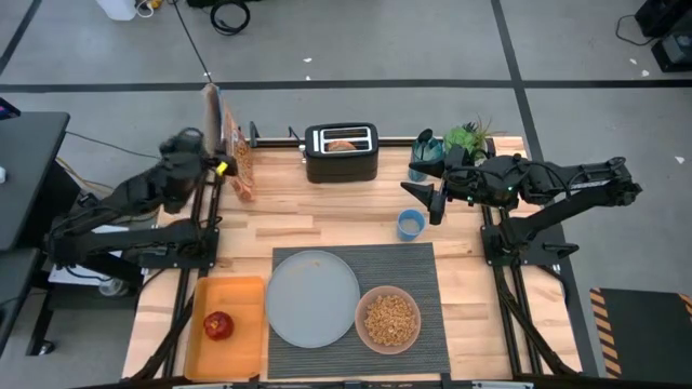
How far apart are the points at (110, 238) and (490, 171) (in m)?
0.845
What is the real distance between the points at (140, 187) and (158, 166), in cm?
7.6
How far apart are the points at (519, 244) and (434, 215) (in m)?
0.410
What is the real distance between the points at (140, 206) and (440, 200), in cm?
57.9
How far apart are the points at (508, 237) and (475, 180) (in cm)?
35.0
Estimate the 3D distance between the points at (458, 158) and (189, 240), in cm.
69.7
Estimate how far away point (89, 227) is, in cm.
70.9
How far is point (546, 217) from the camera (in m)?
0.846
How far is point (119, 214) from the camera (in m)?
0.708
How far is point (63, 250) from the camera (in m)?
0.721
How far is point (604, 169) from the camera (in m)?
0.659
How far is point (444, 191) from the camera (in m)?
0.671
